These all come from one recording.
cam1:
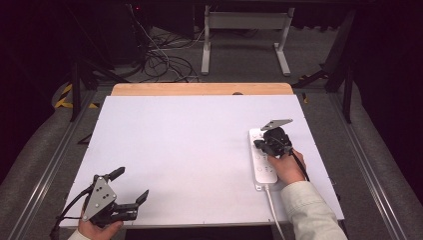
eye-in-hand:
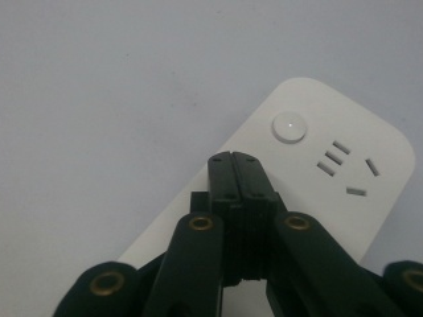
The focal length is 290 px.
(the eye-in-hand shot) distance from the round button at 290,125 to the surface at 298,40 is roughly 0.09m
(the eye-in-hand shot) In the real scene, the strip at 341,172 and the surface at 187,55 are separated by 0.11m, point to point.
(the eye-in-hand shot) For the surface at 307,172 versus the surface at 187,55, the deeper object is the surface at 187,55.
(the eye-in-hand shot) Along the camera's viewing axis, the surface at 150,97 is 0.16m out.
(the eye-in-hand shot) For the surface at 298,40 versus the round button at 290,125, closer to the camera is the round button at 290,125.
